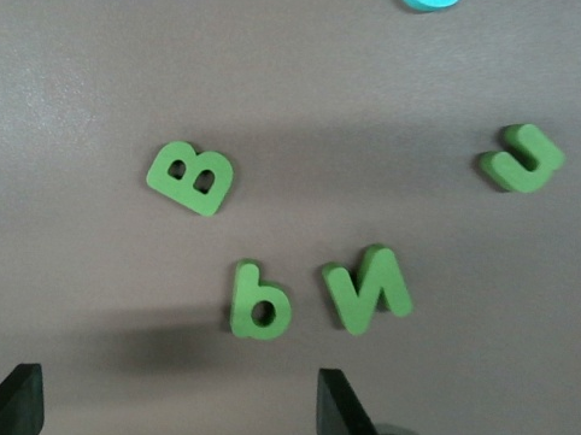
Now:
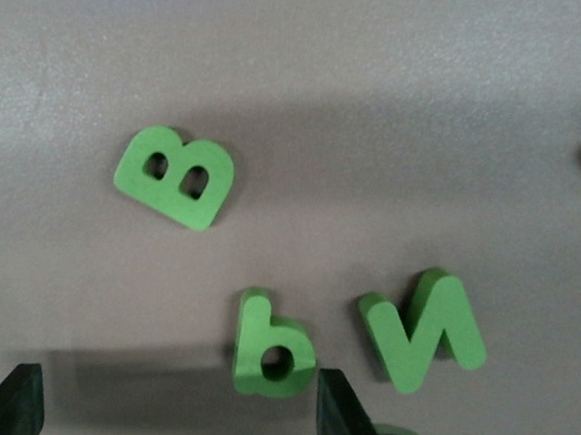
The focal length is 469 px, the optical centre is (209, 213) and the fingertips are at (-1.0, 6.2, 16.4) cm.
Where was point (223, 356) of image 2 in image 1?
[223, 309]
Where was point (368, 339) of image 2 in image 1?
[328, 295]
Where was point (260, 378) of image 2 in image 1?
[251, 325]
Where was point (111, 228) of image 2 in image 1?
[141, 216]
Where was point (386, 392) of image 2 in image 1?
[342, 336]
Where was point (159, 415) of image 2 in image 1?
[175, 355]
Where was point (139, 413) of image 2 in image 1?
[160, 355]
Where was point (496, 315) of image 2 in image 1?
[419, 277]
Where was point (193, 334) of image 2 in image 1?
[200, 294]
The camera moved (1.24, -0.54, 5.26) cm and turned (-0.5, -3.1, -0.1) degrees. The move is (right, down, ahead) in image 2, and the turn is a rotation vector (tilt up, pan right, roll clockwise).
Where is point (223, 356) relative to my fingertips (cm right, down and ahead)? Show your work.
Same point in image 1: (223, 309)
Lens distortion: small
With the camera's turn undone = (223, 309) rotated by (0.5, 3.1, 0.1) degrees = (248, 305)
Shift in y = 305 - 356 = -51 px
Pixels from centre = 305 - 213 = 92 px
Depth = (focal length * move down - pixels from centre * move ahead) / shift = (469 * (-0.54) - 92 * 5.26) / (-51) = (-253.26 - 483.92) / (-51) = -737.18 / (-51) = 14.5 cm
Right of the camera = (x - centre x) * depth / focal length = (223 - 209) * 14.5 / 469 = 0.4 cm
Down from the camera = (y - centre y) * depth / focal length = (356 - 213) * 14.5 / 469 = 4.4 cm
Offset = (right, down, depth) - fingertips = (0.4, 4.4, 14.5) - (-1.0, 6.2, 16.4) = (1.4, -1.8, -1.9) cm
Between the fingers? no
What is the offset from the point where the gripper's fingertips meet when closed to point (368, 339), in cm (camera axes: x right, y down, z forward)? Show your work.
Same point in image 1: (328, 295)
Lens distortion: small
With the camera's turn undone = (328, 295) rotated by (0.5, 3.1, 0.1) degrees = (355, 292)
Shift in y = 292 - 339 = -47 px
Pixels from centre = 292 - 213 = 79 px
Depth = (focal length * move down - pixels from centre * move ahead) / shift = (469 * (-0.54) - 79 * 5.26) / (-47) = (-253.26 - 415.54) / (-47) = -668.8 / (-47) = 14.2 cm
Right of the camera = (x - centre x) * depth / focal length = (368 - 209) * 14.2 / 469 = 4.8 cm
Down from the camera = (y - centre y) * depth / focal length = (339 - 213) * 14.2 / 469 = 3.8 cm
Offset = (right, down, depth) - fingertips = (4.8, 3.8, 14.2) - (-1.0, 6.2, 16.4) = (5.8, -2.4, -2.2) cm
Between the fingers? no
